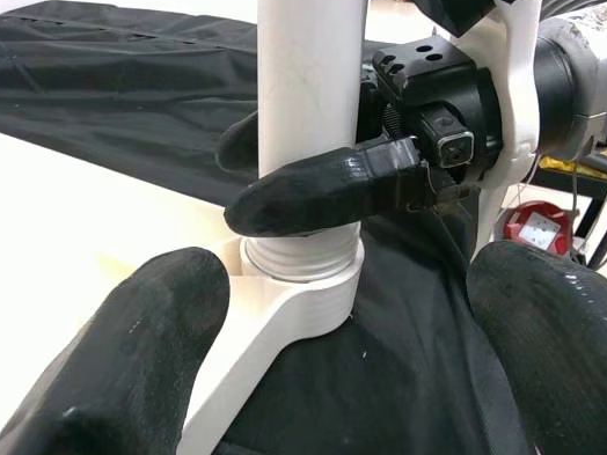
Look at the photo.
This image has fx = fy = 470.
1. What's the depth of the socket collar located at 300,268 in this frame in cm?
19 centimeters
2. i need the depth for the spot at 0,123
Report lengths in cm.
37 centimeters
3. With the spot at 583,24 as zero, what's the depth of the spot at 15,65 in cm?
26 centimeters
